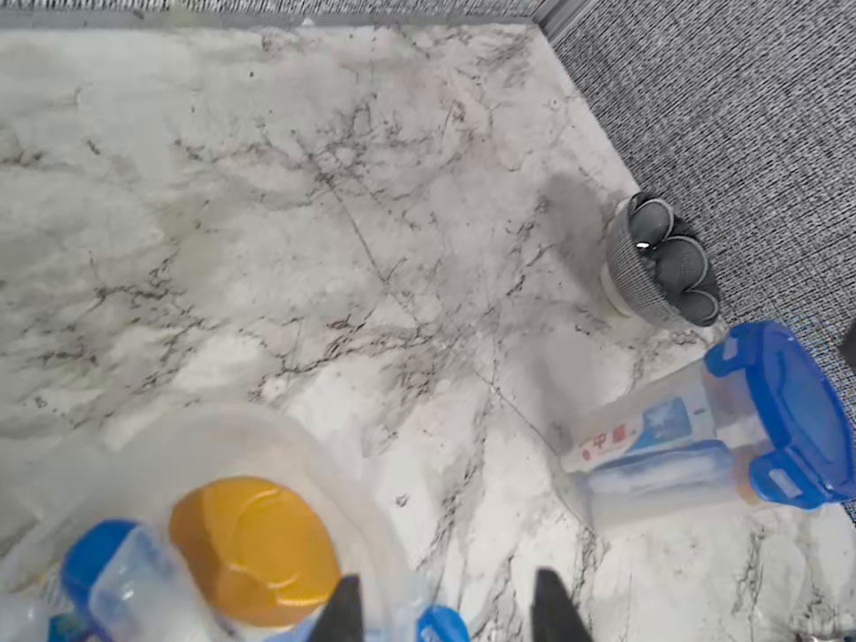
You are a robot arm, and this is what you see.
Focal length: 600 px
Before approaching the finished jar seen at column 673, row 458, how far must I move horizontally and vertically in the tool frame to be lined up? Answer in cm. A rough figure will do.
It's 12 centimeters right and 14 centimeters down.
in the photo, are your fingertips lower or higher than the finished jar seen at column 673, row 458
The fingertips are lower in the photo.
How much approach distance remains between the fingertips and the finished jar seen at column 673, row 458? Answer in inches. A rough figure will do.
The finished jar seen at column 673, row 458 is 7 inches ahead.
